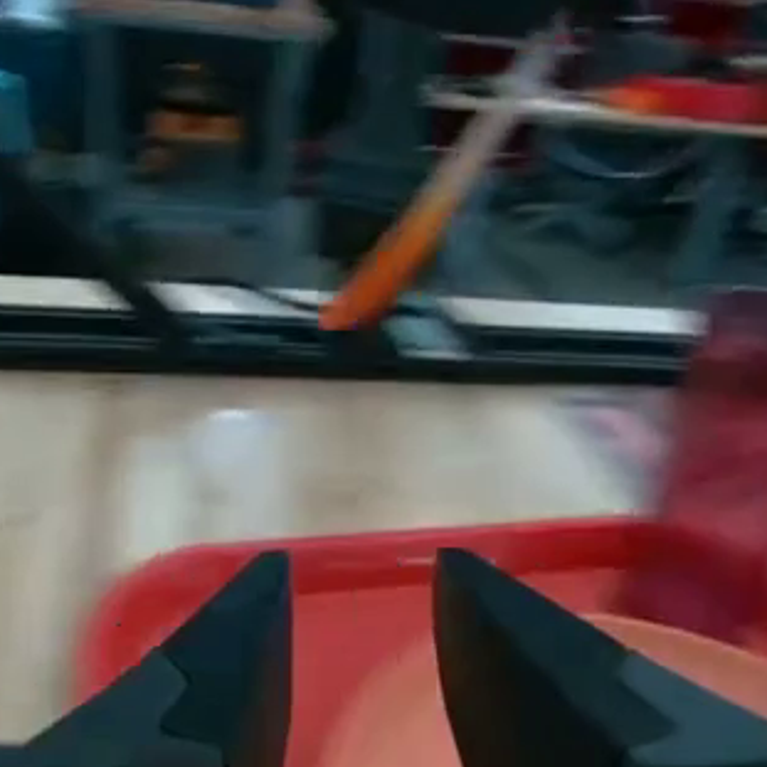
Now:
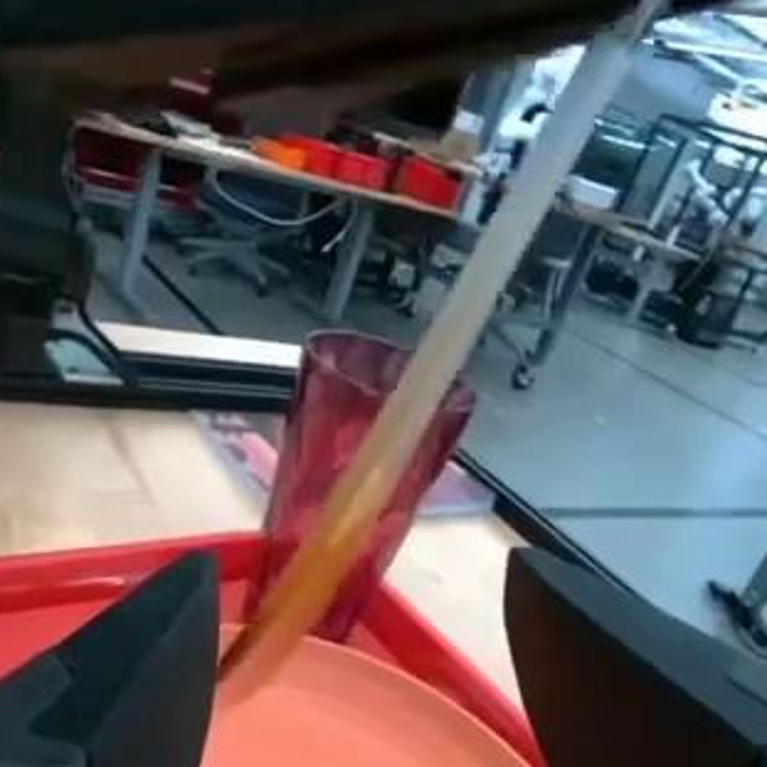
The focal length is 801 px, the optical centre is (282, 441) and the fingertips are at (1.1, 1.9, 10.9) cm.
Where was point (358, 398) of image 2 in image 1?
out of view
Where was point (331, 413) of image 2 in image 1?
[743, 386]
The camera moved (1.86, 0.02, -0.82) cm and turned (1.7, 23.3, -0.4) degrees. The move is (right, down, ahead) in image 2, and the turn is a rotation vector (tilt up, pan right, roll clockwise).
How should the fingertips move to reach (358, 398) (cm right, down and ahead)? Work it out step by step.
In image 1: out of view, so can't triangulate
Depth by eye ≈ 35.6 cm
Right of the camera = (x − centre x) × depth ÷ focal length = (358 − 282) × 35.6 ÷ 801 = 3.4 cm
Down from the camera = (y − centre y) × depth ÷ focal length = (398 − 441) × 35.6 ÷ 801 = -1.9 cm
Offset = (right, down, depth) − fingertips = (3.4, -1.9, 35.6) − (1.1, 1.9, 10.9) = (2.3, -3.8, 24.7) cm
Between the fingers? no
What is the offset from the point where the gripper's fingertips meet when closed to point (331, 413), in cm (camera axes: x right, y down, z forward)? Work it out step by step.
In image 1: (743, 386)
Lens distortion: too large to triangulate
Depth by eye ≈ 36.4 cm
Right of the camera = (x − centre x) × depth ÷ focal length = (331 − 282) × 36.4 ÷ 801 = 2.2 cm
Down from the camera = (y − centre y) × depth ÷ focal length = (413 − 441) × 36.4 ÷ 801 = -1.3 cm
Offset = (right, down, depth) − fingertips = (2.2, -1.3, 36.4) − (1.1, 1.9, 10.9) = (1.1, -3.2, 25.5) cm
Between the fingers? no
